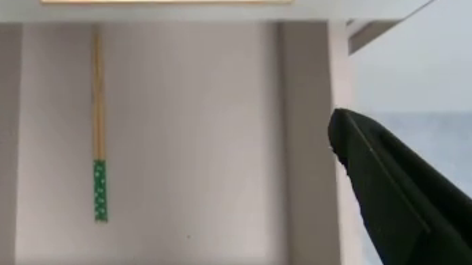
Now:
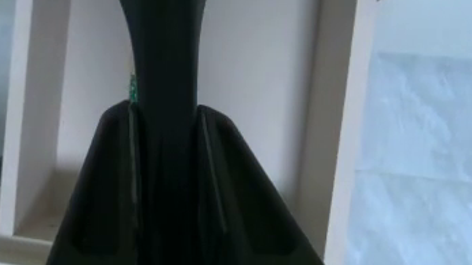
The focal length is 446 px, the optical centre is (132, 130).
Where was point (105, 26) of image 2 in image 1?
[61, 107]
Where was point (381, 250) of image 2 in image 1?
out of view
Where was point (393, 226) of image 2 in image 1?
out of view
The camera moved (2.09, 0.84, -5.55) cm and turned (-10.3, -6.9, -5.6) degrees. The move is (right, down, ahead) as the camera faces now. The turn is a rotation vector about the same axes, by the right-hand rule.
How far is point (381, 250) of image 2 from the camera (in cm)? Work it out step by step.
Same point in image 1: out of view, so can't triangulate
Estimated depth ≈ 88.5 cm
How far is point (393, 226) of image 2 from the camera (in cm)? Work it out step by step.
Same point in image 1: out of view, so can't triangulate
Estimated depth ≈ 87.6 cm
